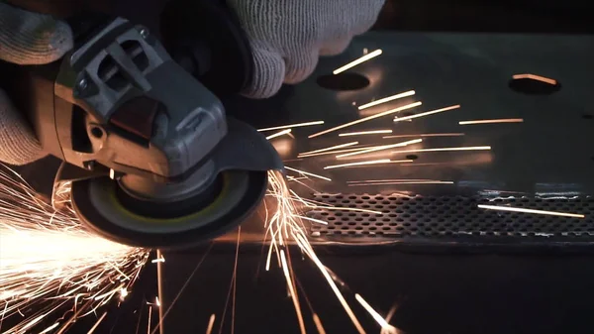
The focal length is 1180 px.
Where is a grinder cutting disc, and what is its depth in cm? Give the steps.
Position in the image: (172, 222)
Edge pixels: (79, 216), (259, 202)
Size in pixels = sqrt((259 - 79)**2 + (216 - 202)**2) = 181 px
Real size ~ 11.5 cm
Depth = focal length * real size / size in pixels = 1180 * 11.5 / 181 = 75.0 cm
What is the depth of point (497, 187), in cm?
87.8
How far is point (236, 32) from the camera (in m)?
0.79
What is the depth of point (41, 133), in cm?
73.5
